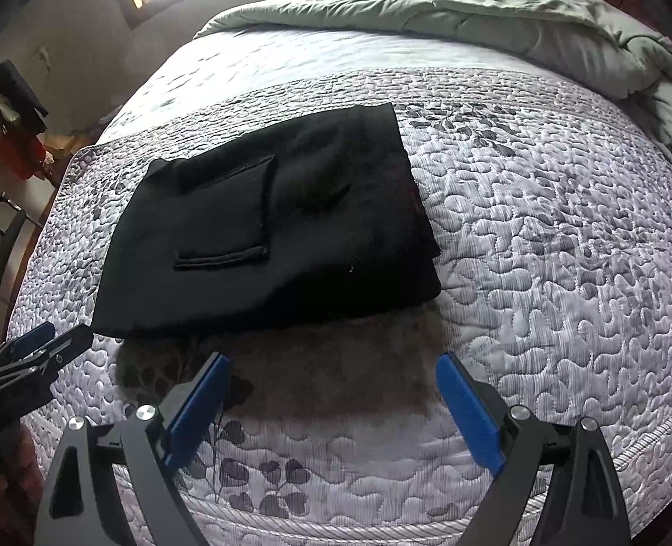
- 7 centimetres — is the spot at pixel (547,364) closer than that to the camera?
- no
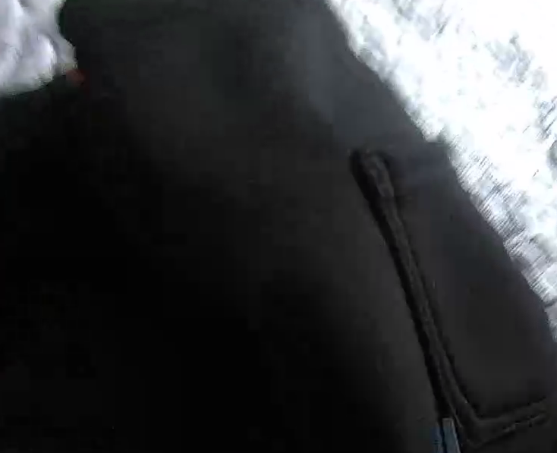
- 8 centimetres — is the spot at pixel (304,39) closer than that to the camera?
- no
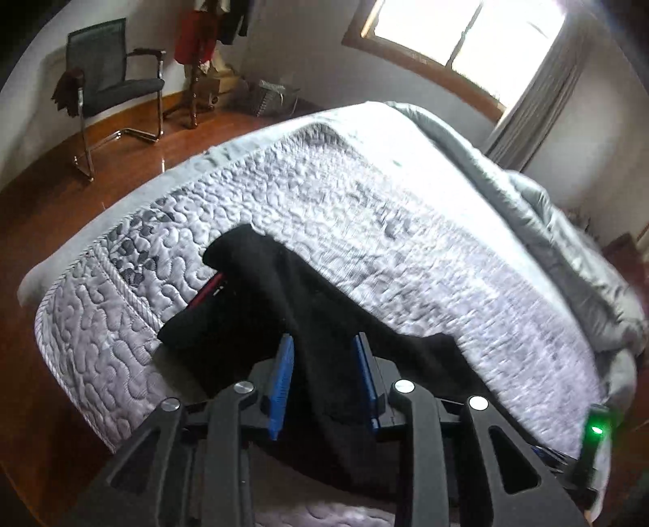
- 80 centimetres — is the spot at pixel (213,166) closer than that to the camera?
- yes
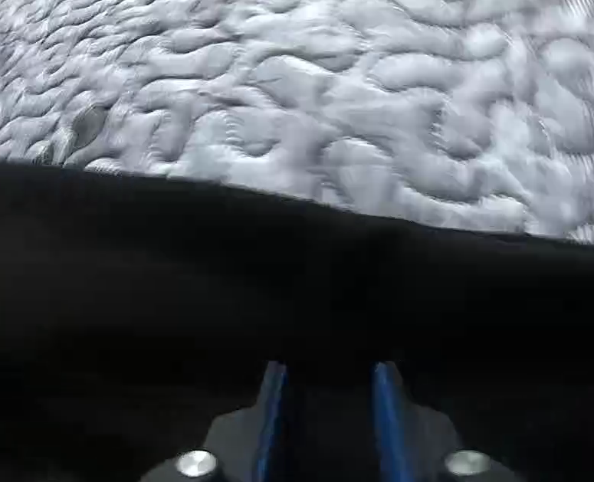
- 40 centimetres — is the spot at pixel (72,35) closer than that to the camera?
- yes
